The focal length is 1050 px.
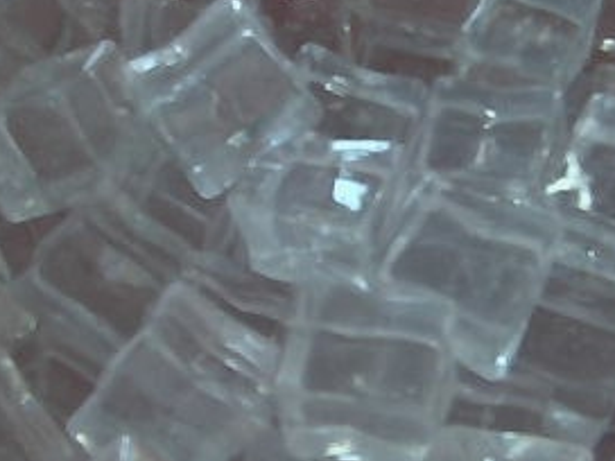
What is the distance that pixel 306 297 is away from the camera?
0.17m

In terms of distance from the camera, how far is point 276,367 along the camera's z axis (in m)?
0.16

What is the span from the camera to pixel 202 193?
0.18 meters

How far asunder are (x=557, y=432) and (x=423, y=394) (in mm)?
29

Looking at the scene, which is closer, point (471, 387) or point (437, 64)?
point (471, 387)

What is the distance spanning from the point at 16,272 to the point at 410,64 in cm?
8.7

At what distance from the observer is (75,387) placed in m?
0.17

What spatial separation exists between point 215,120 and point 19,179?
0.04 metres

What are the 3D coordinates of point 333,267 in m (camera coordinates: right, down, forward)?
(0.004, 0.006, 0.173)

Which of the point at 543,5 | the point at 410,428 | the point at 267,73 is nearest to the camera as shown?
the point at 410,428

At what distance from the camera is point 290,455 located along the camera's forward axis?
0.529ft

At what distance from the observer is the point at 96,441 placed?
6.26 inches

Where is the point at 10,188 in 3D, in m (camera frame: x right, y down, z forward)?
(-0.051, -0.007, 0.180)

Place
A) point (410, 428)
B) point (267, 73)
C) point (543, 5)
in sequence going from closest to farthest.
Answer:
point (410, 428) < point (267, 73) < point (543, 5)

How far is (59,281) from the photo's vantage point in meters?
0.18

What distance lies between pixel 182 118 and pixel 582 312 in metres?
0.07

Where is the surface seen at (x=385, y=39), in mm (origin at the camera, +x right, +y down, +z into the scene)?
(16, -39, 215)

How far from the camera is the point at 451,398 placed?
0.17 m

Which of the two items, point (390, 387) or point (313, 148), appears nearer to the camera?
point (390, 387)

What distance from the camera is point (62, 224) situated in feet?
0.59

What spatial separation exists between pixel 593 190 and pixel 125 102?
0.264 feet
